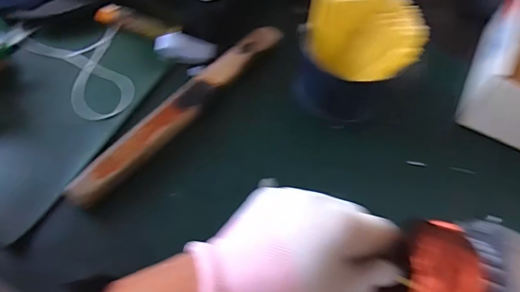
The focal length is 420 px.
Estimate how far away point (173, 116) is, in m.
0.420
